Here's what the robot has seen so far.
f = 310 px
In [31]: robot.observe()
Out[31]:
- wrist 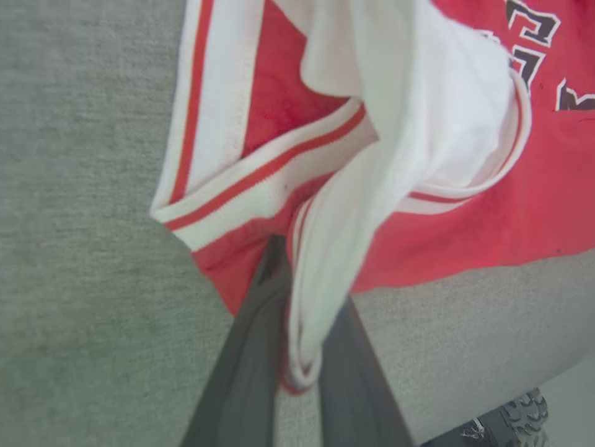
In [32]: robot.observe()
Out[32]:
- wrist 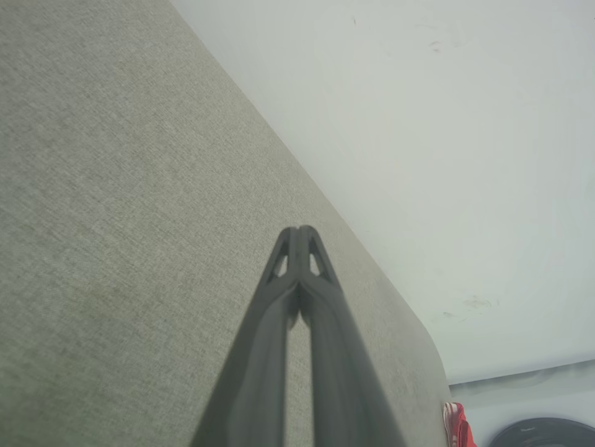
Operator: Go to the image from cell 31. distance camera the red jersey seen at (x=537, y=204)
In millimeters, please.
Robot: 163 mm
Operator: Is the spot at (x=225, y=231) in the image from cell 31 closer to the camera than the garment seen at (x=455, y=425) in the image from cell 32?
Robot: yes
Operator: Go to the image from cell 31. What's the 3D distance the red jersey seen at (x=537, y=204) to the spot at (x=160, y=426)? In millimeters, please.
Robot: 209 mm
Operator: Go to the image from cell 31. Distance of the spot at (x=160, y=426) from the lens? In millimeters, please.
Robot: 113 mm
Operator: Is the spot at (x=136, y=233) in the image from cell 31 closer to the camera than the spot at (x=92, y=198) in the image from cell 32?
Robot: yes
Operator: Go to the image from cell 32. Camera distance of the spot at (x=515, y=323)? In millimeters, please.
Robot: 932 mm
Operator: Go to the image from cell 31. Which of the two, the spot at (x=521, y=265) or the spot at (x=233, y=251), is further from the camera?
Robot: the spot at (x=521, y=265)
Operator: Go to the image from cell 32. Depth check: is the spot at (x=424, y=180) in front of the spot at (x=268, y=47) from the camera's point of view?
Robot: no
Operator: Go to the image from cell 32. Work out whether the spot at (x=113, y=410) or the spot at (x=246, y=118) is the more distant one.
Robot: the spot at (x=246, y=118)
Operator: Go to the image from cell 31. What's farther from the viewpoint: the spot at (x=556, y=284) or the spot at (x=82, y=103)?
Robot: the spot at (x=556, y=284)
